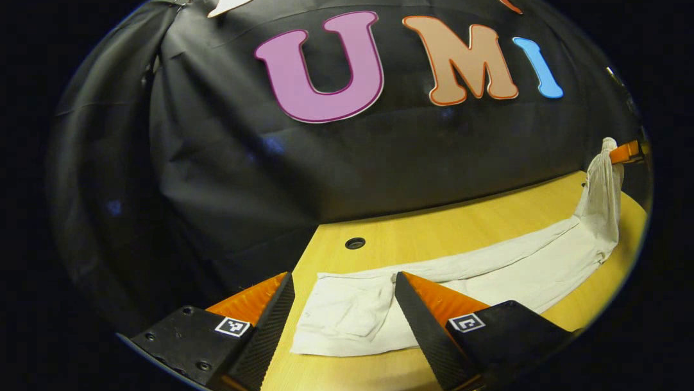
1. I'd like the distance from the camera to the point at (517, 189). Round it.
The estimated depth of the point at (517, 189) from the camera is 52 centimetres.
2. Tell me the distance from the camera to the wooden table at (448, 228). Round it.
Looking through the camera, the wooden table at (448, 228) is about 47 centimetres away.
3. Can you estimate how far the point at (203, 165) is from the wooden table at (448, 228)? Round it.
The wooden table at (448, 228) and the point at (203, 165) sit about 69 centimetres from each other.
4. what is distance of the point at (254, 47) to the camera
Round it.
The point at (254, 47) sits 35 centimetres from the camera.
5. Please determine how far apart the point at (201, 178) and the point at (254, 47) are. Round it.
A straight line from the point at (201, 178) to the point at (254, 47) would be 44 centimetres long.
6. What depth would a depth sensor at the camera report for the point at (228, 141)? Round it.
The distance from the camera to the point at (228, 141) comes out to 47 centimetres.
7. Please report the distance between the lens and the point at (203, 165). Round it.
Along the camera's viewing axis, the point at (203, 165) is 48 centimetres out.
